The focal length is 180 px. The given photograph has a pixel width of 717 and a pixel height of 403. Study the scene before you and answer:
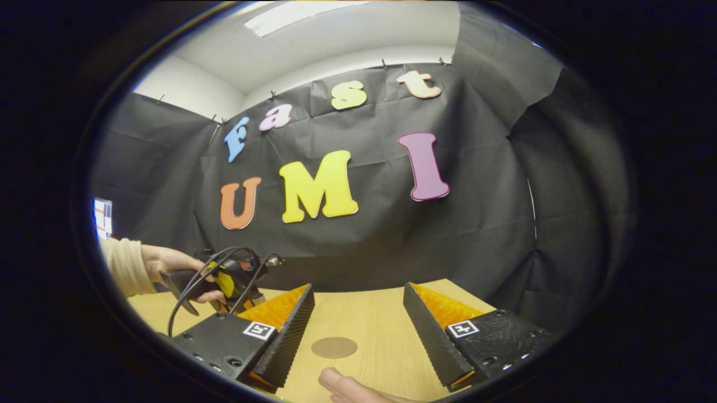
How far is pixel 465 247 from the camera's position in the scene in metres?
0.551

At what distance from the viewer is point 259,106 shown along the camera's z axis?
1.035 m

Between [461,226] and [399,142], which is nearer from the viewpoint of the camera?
[461,226]

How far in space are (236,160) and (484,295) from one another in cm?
156.3

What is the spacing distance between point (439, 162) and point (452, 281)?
0.519 metres

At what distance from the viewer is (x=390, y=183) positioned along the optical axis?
0.657 meters

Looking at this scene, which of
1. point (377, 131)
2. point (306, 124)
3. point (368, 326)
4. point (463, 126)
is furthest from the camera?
point (306, 124)

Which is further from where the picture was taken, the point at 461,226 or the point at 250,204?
the point at 250,204

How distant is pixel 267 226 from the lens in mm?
753

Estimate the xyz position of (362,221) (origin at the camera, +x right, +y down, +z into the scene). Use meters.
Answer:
(0.014, 0.065, 0.669)

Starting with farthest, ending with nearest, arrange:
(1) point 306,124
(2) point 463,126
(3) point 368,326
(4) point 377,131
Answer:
(1) point 306,124
(4) point 377,131
(2) point 463,126
(3) point 368,326

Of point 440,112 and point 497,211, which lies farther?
point 440,112

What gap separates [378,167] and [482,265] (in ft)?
1.950

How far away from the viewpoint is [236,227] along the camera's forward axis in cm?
78.1

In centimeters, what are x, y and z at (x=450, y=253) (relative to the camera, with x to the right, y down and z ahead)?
(33.6, 19.8, 57.4)

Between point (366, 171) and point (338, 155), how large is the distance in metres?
0.165

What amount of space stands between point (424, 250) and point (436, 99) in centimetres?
76.8

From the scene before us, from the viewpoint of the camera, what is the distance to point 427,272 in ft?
1.961

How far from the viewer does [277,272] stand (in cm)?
68.9

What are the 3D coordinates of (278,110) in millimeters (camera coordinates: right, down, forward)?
(-543, -734, 955)

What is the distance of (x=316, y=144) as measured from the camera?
0.815m

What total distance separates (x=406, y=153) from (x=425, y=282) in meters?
0.575

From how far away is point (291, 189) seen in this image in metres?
0.780
